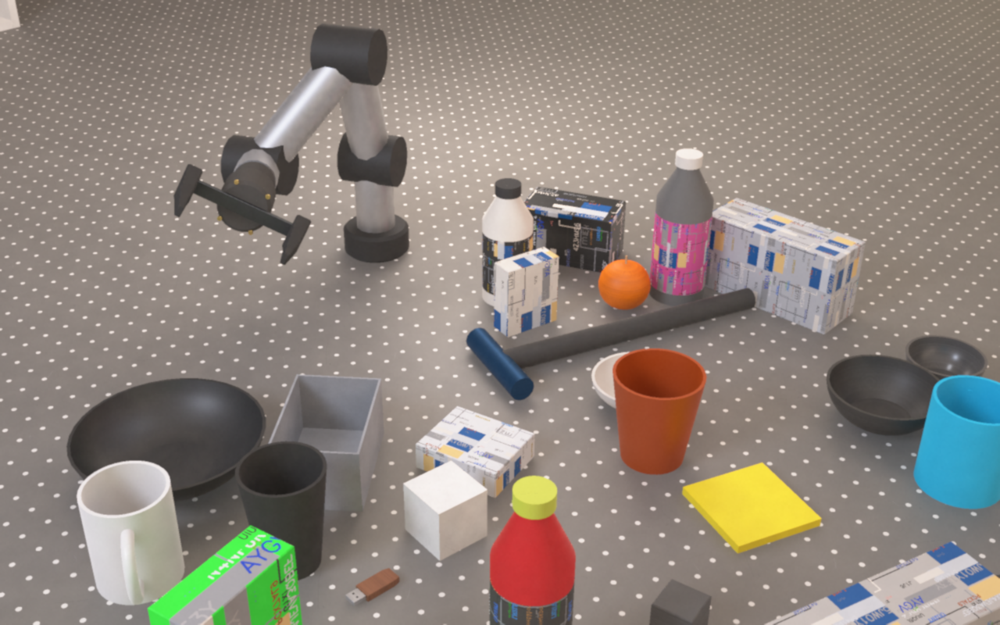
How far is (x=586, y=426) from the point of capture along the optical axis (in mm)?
1172

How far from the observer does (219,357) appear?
4.187 ft

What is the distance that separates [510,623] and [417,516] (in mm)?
215

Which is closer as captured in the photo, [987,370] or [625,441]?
[625,441]

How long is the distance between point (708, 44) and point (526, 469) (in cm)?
136.5

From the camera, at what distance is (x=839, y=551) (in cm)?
101.8

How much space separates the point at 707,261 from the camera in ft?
4.60

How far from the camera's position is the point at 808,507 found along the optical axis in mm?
1055

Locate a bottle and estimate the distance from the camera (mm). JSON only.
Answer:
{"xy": [532, 561], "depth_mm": 788}

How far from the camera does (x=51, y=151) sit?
1.76 m

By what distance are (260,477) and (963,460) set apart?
61.7 centimetres

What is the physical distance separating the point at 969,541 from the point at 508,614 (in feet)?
1.52

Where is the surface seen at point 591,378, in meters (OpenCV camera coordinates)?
(0.097, 0.070, 1.247)

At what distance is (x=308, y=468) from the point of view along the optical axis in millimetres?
984

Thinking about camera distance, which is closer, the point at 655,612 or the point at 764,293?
the point at 655,612

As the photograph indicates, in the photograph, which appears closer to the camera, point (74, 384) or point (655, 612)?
point (655, 612)

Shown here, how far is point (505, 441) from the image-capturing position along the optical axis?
3.616 feet

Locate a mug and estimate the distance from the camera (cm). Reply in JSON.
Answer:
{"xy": [133, 536], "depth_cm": 91.1}

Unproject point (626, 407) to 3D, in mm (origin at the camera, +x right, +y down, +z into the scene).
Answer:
(116, 87, 1074)
